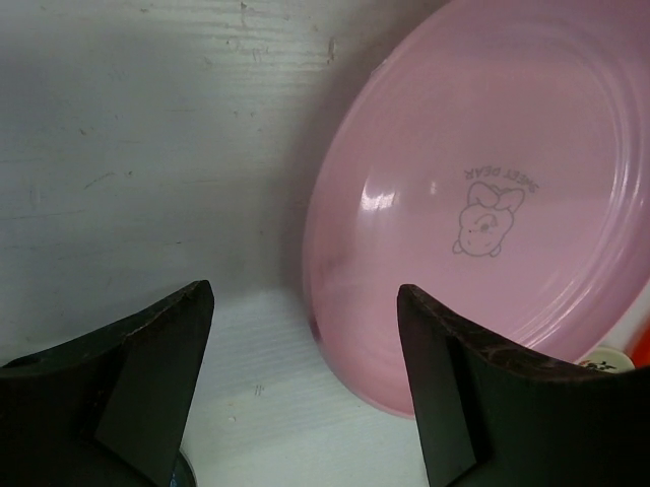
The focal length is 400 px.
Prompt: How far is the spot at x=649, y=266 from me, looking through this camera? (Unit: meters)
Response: ~0.209 meters

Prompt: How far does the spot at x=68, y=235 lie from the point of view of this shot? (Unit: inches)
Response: ~5.4 inches

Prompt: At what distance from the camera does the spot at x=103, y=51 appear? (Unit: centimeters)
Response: ~12.0 centimeters

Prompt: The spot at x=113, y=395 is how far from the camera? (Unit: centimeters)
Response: ~8.0 centimeters

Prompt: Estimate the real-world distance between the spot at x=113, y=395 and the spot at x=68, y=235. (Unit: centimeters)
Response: ~8.0 centimeters

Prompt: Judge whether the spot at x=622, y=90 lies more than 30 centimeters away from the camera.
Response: no

